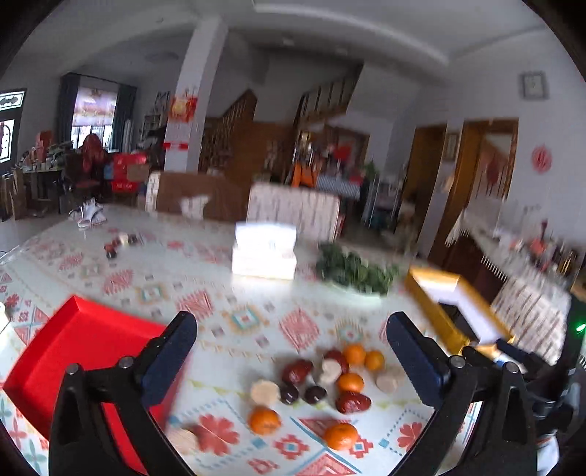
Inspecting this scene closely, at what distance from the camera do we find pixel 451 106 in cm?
223.0

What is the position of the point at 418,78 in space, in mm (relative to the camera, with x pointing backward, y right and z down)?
(-2633, 2207, -2945)

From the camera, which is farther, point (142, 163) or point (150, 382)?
point (142, 163)

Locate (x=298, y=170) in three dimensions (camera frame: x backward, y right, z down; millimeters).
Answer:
(-2609, 77, -920)

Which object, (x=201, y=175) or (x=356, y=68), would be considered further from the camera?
(x=356, y=68)

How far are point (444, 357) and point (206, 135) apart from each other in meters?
3.53

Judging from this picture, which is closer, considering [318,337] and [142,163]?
[318,337]

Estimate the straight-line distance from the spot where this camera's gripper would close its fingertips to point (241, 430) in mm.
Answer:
186

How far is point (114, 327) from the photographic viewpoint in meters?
0.25

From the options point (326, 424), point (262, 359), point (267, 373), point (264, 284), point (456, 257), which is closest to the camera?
point (326, 424)

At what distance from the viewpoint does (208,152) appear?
3.14 m

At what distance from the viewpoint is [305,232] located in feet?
3.35

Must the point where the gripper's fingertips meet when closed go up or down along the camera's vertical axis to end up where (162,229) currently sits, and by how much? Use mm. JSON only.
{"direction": "up", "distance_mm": 91}

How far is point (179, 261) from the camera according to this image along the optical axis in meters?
0.48

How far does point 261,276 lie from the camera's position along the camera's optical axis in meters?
0.50

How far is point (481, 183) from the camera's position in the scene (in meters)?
2.18

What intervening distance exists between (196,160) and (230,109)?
1.65 meters

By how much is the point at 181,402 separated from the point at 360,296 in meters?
0.40

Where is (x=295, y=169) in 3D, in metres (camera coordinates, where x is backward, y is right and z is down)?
(-2.609, 0.033, -0.930)

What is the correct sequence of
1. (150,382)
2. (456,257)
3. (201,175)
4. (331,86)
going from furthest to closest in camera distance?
1. (331,86)
2. (456,257)
3. (201,175)
4. (150,382)

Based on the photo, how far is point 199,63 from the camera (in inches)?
72.41

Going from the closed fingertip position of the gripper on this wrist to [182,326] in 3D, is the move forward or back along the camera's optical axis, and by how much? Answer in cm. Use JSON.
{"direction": "back", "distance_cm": 3.8}

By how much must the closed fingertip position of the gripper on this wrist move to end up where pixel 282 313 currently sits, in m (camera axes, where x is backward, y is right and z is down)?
(-0.265, -0.017, 0.085)

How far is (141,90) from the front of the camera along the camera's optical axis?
14.591 feet

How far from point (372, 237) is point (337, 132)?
2521 mm

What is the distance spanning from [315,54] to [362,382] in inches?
211.35

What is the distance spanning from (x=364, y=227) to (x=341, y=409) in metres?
4.02
